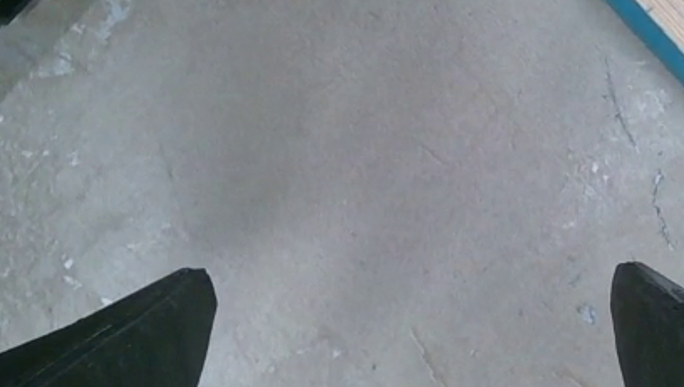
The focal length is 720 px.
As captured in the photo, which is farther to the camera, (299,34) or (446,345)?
(446,345)

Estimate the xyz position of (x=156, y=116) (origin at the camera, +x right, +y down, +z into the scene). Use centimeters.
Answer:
(-5.6, -2.4, 23.3)

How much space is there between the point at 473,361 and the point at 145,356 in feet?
0.524

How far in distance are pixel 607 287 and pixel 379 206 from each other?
3.52 inches

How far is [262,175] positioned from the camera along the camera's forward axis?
238mm

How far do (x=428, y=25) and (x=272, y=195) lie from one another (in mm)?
75

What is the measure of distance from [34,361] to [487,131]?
171 millimetres

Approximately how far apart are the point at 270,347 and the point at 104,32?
11.3 cm

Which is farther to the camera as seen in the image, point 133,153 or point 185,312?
point 133,153

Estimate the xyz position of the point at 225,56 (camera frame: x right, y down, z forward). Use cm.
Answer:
(-3.5, -4.3, 23.0)

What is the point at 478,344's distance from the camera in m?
0.254

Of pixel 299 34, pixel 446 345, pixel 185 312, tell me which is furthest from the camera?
pixel 446 345

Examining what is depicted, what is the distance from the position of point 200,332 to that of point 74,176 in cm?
10.9

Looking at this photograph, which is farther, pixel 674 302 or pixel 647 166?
pixel 647 166

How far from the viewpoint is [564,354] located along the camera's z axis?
257 mm

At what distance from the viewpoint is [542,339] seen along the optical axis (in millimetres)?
255

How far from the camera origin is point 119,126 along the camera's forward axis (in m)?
0.233

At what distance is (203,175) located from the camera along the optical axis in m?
0.237

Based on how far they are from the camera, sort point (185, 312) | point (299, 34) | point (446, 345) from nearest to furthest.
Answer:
point (185, 312), point (299, 34), point (446, 345)

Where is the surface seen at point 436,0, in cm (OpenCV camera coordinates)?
(3.1, -6.3, 23.0)

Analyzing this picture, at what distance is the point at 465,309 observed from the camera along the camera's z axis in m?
0.251

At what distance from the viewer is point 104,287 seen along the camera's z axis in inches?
9.54

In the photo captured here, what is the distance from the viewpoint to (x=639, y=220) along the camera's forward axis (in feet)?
0.816
